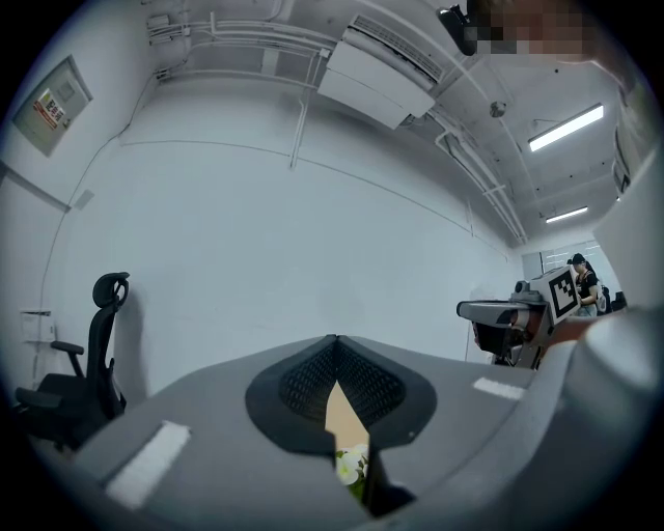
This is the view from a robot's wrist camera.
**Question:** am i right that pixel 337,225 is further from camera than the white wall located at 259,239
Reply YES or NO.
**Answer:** YES

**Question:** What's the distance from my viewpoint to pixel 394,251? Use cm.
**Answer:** about 115.3 cm

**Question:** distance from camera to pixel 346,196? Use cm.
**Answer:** about 106.3 cm

